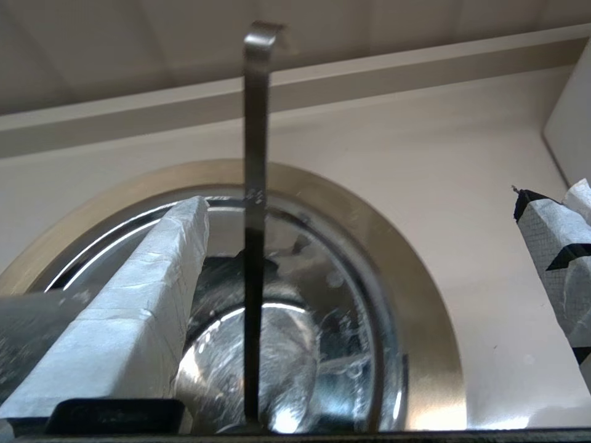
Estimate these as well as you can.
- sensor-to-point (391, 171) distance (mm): 285
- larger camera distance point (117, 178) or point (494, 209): point (117, 178)
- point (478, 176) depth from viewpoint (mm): 273
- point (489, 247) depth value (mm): 246
